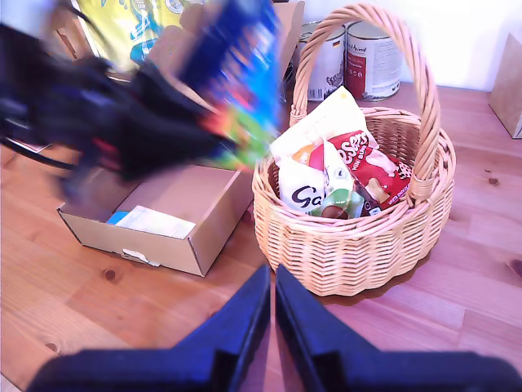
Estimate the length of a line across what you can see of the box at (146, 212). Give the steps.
Physical span: about 21.4 cm
Edges: (75, 202), (236, 226)
Span in the image = sqrt((236 - 75)^2 + (226 - 202)^2) = 163 px
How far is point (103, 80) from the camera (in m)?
0.26
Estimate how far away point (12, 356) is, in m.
0.40
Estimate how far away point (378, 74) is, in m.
0.66
